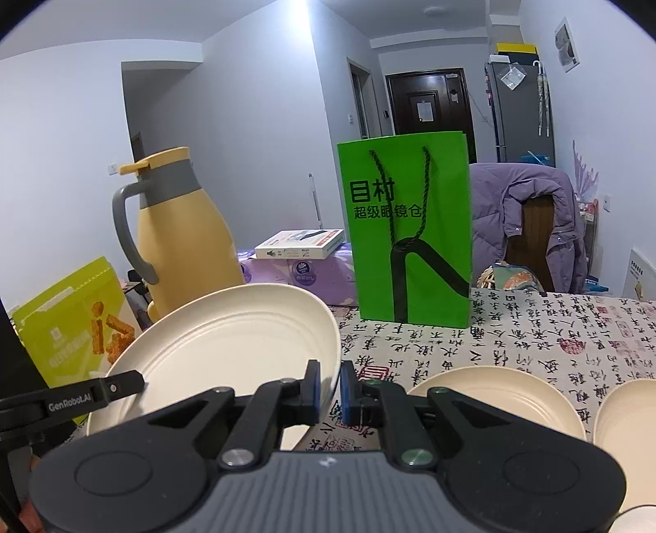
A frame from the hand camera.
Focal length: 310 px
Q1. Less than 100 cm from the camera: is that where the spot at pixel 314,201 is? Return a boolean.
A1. False

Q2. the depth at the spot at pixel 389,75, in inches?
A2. 145.5

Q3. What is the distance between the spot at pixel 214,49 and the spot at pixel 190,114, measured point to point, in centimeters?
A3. 83.8

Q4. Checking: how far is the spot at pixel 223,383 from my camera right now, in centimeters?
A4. 18.2

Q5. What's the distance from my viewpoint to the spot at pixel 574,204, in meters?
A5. 0.749

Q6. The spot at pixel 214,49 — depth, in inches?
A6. 91.8

